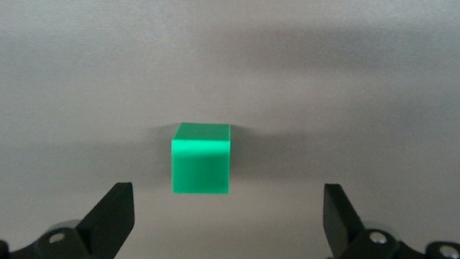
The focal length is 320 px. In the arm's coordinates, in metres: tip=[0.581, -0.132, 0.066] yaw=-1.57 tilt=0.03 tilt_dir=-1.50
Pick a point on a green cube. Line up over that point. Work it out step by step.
Green cube: at (201, 158)
Going straight down, the gripper lands at: (230, 184)
Error right in the picture ≈ -0.017 m
Error up in the picture ≈ 0.016 m
Picture right, in the arm's axes = (cos(yaw), sin(yaw)) = (cos(-1.57), sin(-1.57)) = (0.001, -1.000)
Picture up, in the arm's axes = (-sin(yaw), cos(yaw)) = (1.000, 0.001)
Move = error right × picture right + error up × picture up = -0.017 × (0.001, -1.000) + 0.016 × (1.000, 0.001) = (0.016, 0.017) m
Target = tip + move = (0.581, -0.132) + (0.016, 0.017) = (0.597, -0.115) m
Length of the move = √(0.016² + 0.017²) = 0.023 m
Lined up already (within 0.02 m)? 0.023 ≥ 0.02, so no
